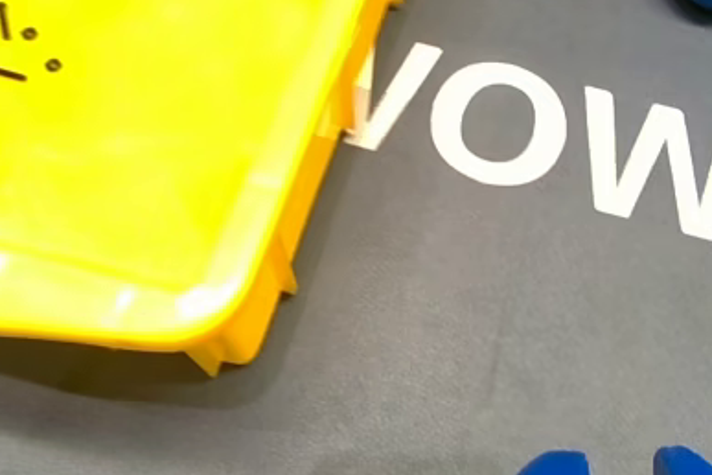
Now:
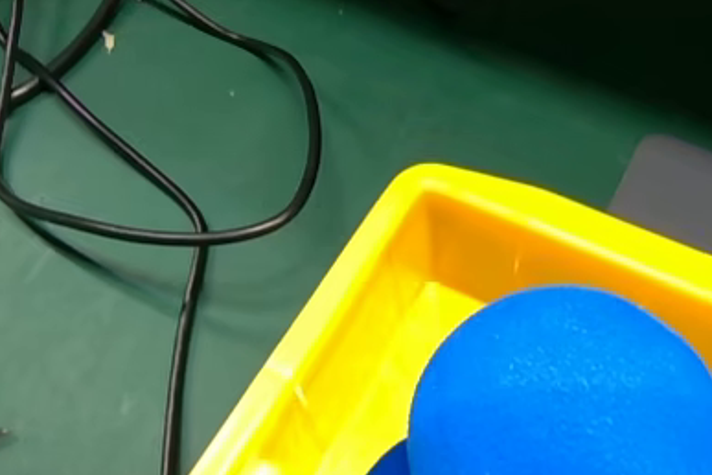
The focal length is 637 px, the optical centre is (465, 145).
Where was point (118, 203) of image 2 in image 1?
out of view
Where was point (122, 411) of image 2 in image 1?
out of view
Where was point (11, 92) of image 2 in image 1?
out of view
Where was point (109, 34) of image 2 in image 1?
out of view
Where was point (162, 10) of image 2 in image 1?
out of view
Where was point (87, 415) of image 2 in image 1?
out of view
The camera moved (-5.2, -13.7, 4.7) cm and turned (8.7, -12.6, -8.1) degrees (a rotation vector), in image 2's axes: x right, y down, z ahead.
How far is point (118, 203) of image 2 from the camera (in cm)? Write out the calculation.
In image 1: out of view, so can't triangulate
Estimated depth ~ 26.8 cm
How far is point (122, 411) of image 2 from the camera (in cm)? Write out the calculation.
In image 1: out of view, so can't triangulate
Estimated depth ~ 21.4 cm
